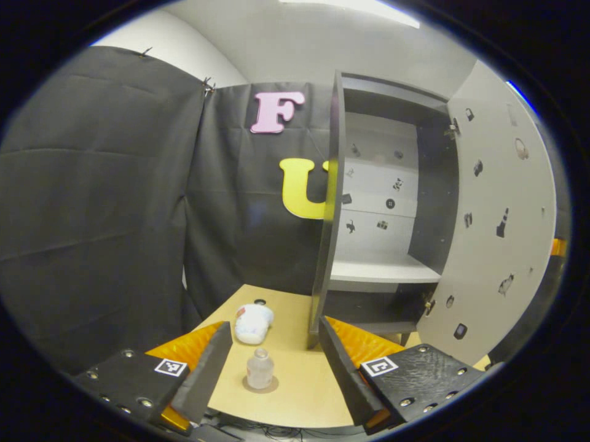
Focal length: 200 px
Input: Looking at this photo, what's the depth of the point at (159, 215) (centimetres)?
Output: About 81.9 centimetres from the camera.
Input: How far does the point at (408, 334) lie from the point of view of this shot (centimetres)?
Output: About 48.7 centimetres.
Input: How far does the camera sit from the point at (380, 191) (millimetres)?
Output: Depth: 725 millimetres.
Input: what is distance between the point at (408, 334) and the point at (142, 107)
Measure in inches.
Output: Approximately 62.2 inches.
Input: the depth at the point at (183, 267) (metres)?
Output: I'd say 0.996 metres.
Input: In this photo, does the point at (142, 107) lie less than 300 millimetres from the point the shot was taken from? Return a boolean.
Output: false
